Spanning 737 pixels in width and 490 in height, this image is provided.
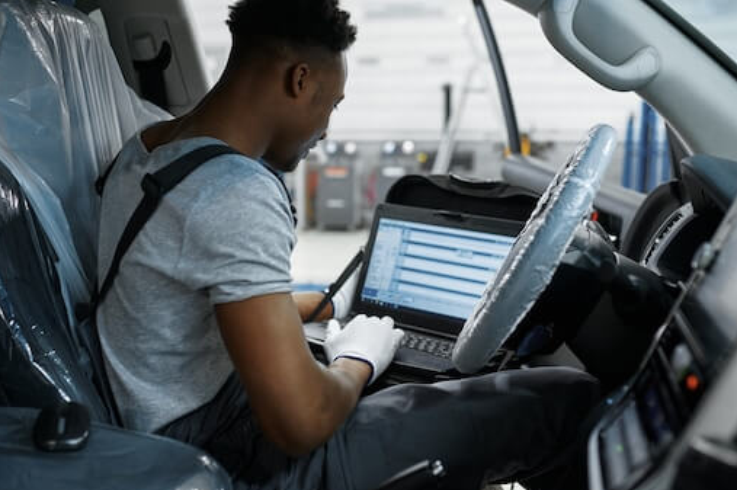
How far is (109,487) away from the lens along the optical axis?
35.1 inches

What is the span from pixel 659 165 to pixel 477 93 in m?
3.79

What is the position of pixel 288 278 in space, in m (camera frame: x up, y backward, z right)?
(-0.05, -1.11, -0.12)

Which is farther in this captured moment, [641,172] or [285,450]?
[641,172]

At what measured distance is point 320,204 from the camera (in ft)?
28.4

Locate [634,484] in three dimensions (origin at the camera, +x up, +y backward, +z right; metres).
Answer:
(-0.21, -0.68, 0.23)

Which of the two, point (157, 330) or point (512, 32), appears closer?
point (157, 330)

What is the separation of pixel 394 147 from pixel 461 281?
718 centimetres

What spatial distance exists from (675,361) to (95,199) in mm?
1164

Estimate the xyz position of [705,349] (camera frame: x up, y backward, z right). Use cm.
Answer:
(-10, -75, 32)

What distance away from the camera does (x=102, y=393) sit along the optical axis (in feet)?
4.27

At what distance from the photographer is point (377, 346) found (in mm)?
1453

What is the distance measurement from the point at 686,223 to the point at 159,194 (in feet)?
3.16

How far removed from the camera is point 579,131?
8.82 meters

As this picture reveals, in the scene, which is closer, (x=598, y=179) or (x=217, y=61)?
(x=598, y=179)

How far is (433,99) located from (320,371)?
8.68 metres

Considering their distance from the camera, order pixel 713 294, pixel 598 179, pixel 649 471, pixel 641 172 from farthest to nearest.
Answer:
pixel 641 172 → pixel 598 179 → pixel 713 294 → pixel 649 471

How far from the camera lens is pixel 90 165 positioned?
60.3 inches

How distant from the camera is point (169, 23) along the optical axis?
2.29m

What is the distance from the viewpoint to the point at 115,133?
163cm

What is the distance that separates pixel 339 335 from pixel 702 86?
902 millimetres

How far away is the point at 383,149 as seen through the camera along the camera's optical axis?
9.12 metres

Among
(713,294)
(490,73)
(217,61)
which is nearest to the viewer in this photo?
(713,294)
